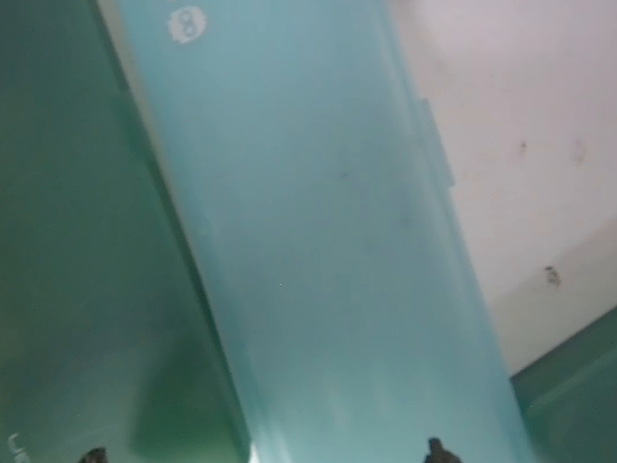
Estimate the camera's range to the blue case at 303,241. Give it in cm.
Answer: 11.4 cm.
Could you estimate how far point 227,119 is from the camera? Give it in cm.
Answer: 11.5 cm.
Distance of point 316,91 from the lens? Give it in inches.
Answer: 4.6 in.
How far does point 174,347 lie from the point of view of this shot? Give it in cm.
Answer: 10.5 cm.
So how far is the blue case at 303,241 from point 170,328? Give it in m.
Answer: 0.044 m.
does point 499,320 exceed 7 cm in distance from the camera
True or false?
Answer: True.
